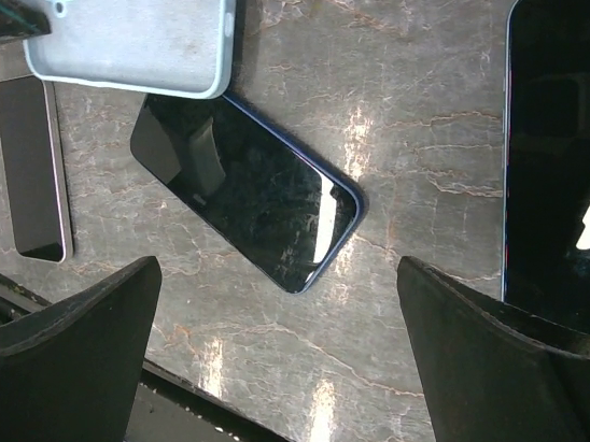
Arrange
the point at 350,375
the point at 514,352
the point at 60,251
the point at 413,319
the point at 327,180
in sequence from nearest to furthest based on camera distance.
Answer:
the point at 514,352 < the point at 413,319 < the point at 327,180 < the point at 350,375 < the point at 60,251

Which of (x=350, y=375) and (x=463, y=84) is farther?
(x=350, y=375)

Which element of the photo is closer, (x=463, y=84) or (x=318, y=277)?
(x=463, y=84)

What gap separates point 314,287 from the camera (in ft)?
0.76

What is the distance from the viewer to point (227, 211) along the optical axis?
0.24 meters

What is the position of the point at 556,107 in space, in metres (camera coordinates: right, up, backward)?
(0.097, 0.042, -0.157)

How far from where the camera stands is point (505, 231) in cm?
17.6

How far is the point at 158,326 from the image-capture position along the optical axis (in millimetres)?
302

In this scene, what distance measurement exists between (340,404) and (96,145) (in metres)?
0.24

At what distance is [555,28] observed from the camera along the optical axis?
0.497ft

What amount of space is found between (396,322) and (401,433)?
6.3cm

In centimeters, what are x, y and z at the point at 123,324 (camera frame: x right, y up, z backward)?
(-4.7, -2.8, -11.5)

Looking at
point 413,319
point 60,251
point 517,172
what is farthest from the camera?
point 60,251

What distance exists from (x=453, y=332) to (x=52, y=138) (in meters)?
0.31

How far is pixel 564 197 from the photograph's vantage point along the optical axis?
0.532ft

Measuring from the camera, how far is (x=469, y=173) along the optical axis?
0.18m

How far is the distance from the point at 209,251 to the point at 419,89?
0.506 ft

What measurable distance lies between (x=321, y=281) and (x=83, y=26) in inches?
8.25

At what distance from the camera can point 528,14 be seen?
0.15 meters

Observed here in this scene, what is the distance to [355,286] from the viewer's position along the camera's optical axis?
22.1 centimetres

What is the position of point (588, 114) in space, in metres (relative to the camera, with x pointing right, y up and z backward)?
(0.106, 0.039, -0.153)

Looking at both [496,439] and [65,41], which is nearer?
[496,439]

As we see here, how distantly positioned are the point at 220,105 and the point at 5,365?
0.19 m
